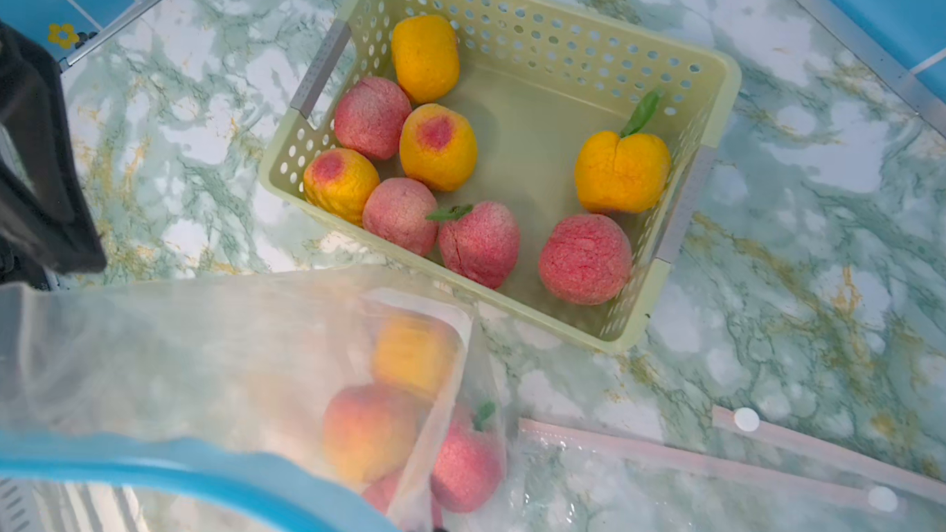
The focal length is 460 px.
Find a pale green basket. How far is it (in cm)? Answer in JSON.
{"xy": [562, 67], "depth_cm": 38.6}
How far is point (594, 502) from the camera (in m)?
0.348
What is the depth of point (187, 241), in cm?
44.0
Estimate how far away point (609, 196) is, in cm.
34.4
